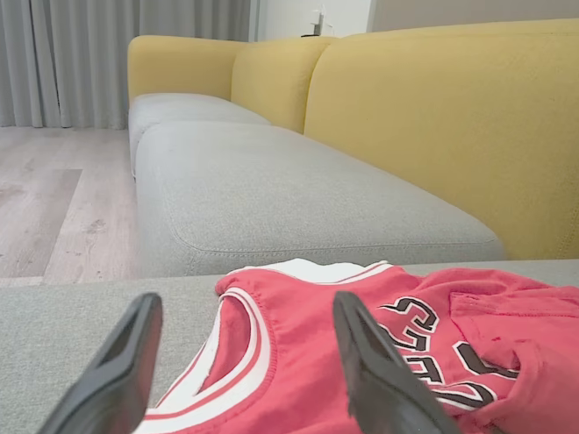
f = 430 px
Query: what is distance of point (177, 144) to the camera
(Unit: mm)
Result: 1090 millimetres
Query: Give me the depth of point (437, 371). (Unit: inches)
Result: 10.4 inches
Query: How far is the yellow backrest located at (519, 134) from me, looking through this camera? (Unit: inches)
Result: 30.7 inches
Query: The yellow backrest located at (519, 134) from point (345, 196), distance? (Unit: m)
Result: 0.318 metres
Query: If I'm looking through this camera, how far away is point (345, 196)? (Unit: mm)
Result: 733 millimetres
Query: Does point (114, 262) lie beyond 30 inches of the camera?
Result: Yes
